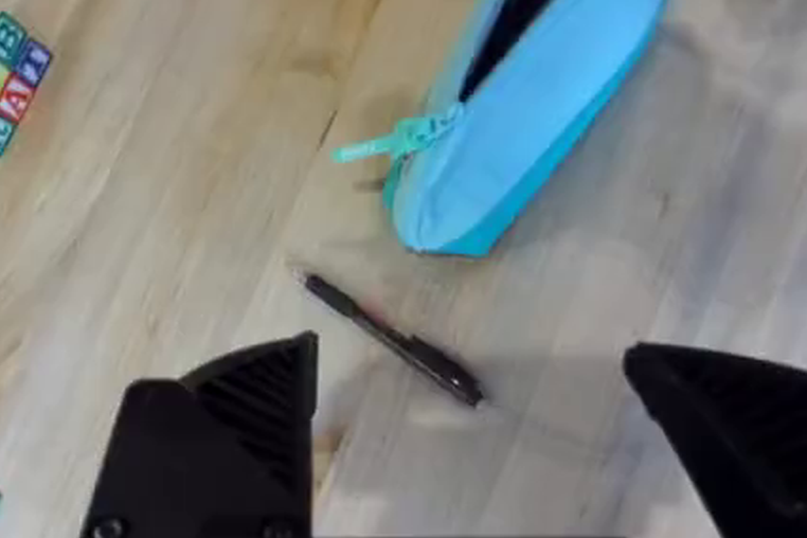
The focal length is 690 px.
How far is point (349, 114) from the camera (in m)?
0.46
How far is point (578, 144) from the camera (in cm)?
41.8
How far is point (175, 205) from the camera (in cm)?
47.1
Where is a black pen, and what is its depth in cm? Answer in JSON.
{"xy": [393, 338], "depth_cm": 41.5}
